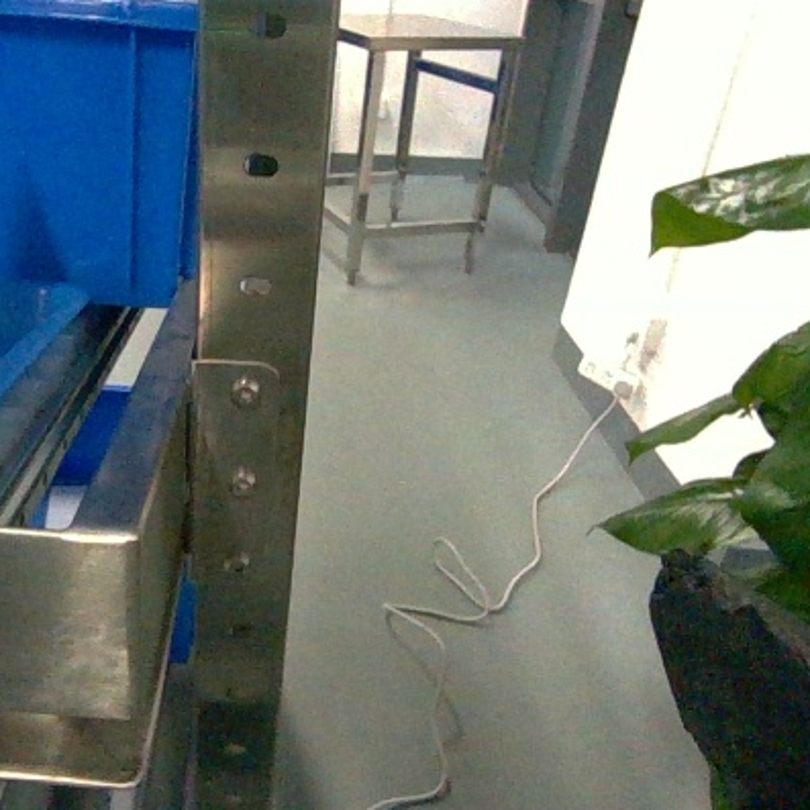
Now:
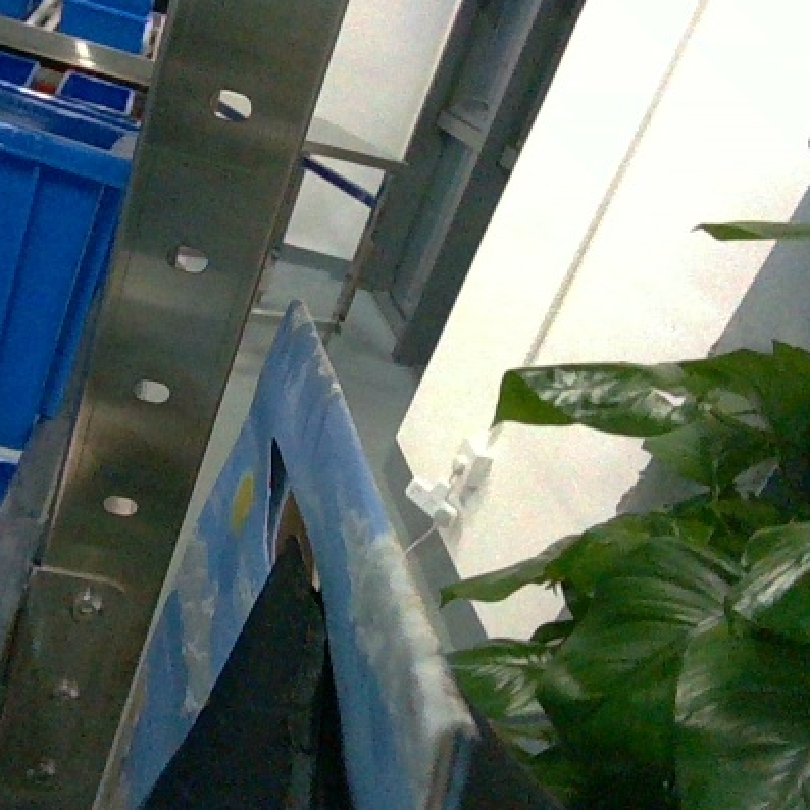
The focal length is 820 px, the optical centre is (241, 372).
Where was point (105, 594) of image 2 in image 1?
[260, 378]
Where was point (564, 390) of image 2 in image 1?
[723, 199]
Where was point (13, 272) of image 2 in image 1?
[131, 138]
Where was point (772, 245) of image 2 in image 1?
out of view
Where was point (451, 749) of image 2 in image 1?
on the gripper
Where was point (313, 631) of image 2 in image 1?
on the gripper
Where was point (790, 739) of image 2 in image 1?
out of view
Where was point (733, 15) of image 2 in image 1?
out of view
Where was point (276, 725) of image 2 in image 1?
on the gripper
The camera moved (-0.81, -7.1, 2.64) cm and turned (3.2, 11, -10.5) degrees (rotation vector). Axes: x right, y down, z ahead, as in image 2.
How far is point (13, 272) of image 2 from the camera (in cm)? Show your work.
In image 1: (131, 138)
Lens distortion: small
Without the rotation = (131, 138) rotated by (-3.2, -11, 10.5) degrees = (11, 147)
Parallax in y = 147 - 272 = -125 px
Pixels from centre = 147 - 372 = -225 px
Depth = (focal length × move down - pixels from centre × move ahead) / parallax = (820 × (-7.1) - (-225) × 2.64) / (-125) = (-5822 - (-594)) / (-125) = -5228 / (-125) = 41.8 cm
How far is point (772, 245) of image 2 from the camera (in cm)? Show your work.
In image 1: out of view, so can't triangulate
Estimated depth ≈ 106.9 cm
